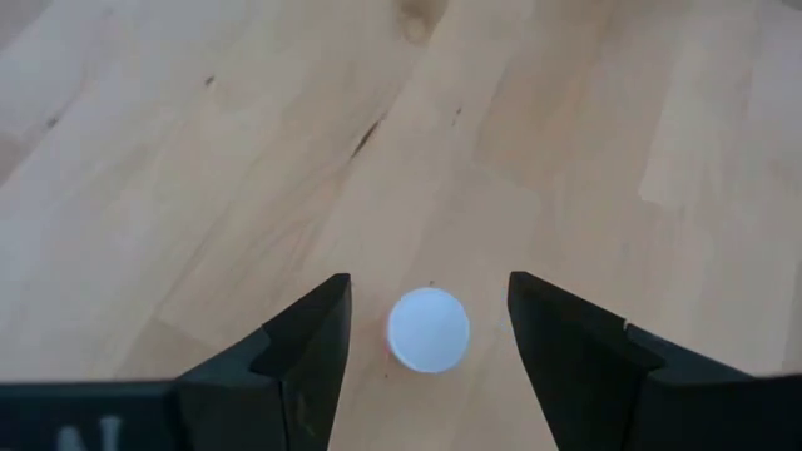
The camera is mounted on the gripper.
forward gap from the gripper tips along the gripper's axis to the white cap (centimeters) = 1.2
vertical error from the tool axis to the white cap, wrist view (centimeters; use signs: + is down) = +2.0
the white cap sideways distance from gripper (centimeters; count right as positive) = -0.2
